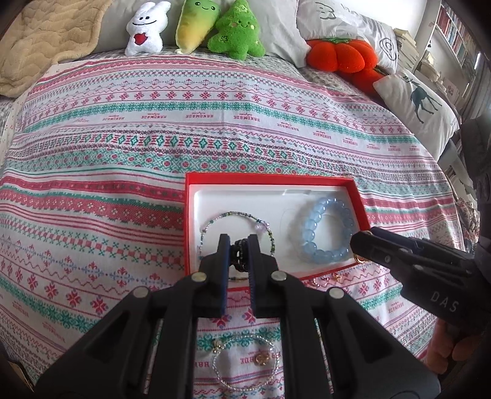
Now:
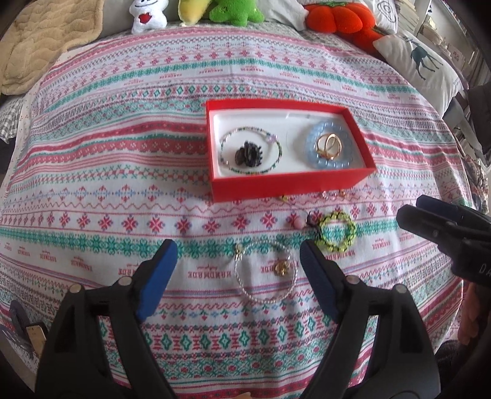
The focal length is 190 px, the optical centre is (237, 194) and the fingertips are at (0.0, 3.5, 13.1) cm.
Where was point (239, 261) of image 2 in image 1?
[218, 355]
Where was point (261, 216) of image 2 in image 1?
[244, 312]
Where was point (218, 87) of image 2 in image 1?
[204, 141]
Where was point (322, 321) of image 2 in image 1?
out of view
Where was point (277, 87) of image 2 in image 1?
[273, 144]
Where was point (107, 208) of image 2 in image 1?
[74, 282]
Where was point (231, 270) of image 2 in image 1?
[209, 362]
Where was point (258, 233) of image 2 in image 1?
[239, 329]
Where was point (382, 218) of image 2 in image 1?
[373, 295]
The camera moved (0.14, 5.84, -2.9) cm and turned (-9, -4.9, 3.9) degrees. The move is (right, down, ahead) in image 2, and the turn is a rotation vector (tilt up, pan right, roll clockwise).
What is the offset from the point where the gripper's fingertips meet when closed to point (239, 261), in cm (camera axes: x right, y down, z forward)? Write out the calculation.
In image 1: (218, 355)
Lens distortion: too large to triangulate
Estimated depth ≈ 17.3 cm
Right of the camera ≈ 0.2 cm
Down from the camera ≈ 6.4 cm
From the fingertips = (right, down, depth) - fingertips = (0.2, 6.4, 17.3) - (0.0, 3.5, 13.1) = (0.2, 2.9, 4.2) cm
Would the fingertips close on that exact spot? no
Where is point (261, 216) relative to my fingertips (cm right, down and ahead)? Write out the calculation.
In image 1: (244, 312)
Lens distortion: too large to triangulate
Estimated depth ≈ 18.9 cm
Right of the camera = (x - centre x) · depth / focal length = (261 - 237) · 18.9 / 190 = 2.4 cm
Down from the camera = (y - centre y) · depth / focal length = (216 - 194) · 18.9 / 190 = 2.2 cm
From the fingertips = (right, down, depth) - fingertips = (2.4, 2.2, 18.9) - (0.0, 3.5, 13.1) = (2.4, -1.3, 5.8) cm
Would the fingertips close on that exact spot? no
